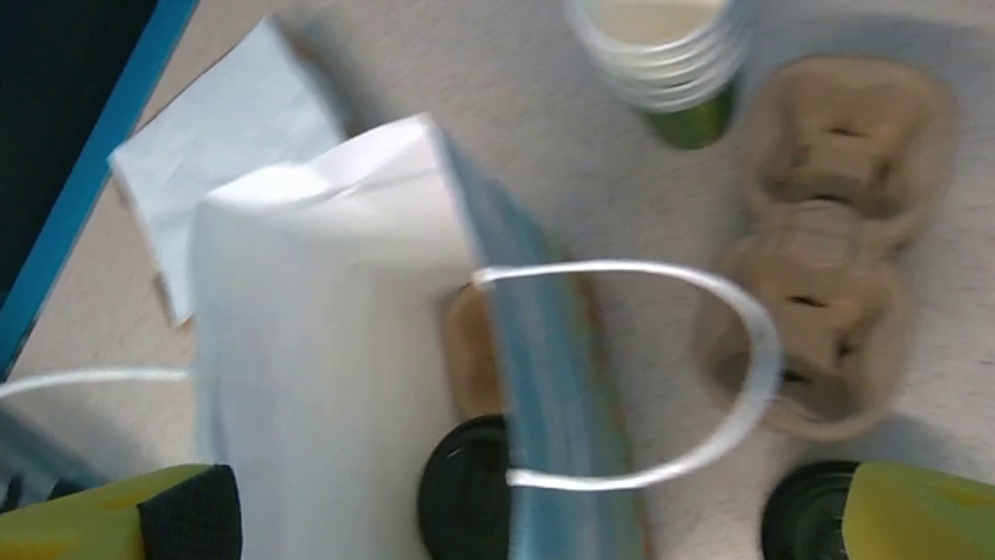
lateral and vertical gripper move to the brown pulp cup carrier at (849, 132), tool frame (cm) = 19.6 to the right and 5.5 down
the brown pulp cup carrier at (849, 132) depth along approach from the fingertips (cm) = 34.0
